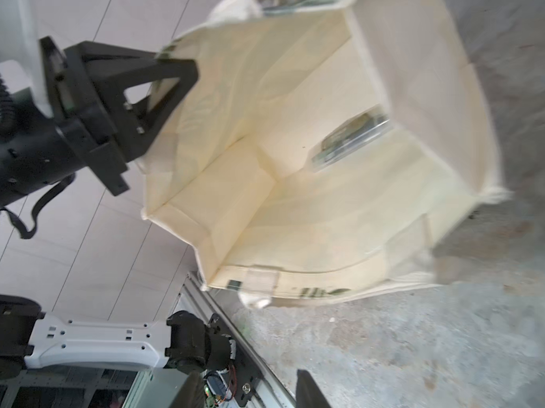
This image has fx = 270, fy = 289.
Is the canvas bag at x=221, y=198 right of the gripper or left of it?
left

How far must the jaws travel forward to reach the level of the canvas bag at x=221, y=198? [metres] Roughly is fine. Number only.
0.26

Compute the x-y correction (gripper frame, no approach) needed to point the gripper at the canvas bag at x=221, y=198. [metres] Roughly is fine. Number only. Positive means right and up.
(-0.03, -0.03)

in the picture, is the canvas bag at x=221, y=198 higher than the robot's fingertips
yes

